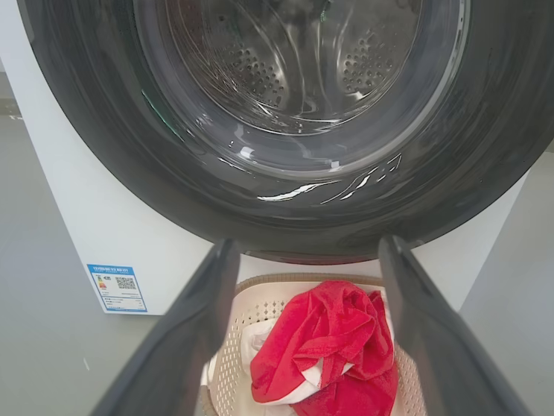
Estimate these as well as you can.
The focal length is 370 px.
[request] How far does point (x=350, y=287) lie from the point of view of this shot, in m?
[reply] Roughly 0.475 m.
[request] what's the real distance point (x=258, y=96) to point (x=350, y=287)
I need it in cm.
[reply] Roughly 27.1 cm.
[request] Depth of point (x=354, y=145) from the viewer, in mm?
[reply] Roughly 451 mm.
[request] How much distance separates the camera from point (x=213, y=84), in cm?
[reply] Roughly 44.1 cm.
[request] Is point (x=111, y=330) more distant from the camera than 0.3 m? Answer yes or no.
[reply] Yes.
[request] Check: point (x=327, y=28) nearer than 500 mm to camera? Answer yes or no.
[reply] Yes.
